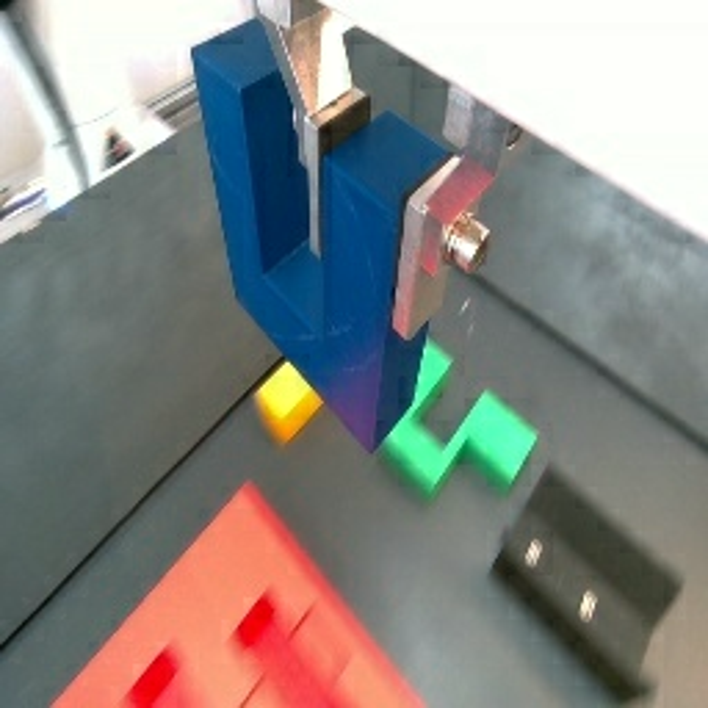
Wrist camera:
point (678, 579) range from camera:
34.4 cm
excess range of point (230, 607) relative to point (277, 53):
19.8 cm
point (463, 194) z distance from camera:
11.4 cm
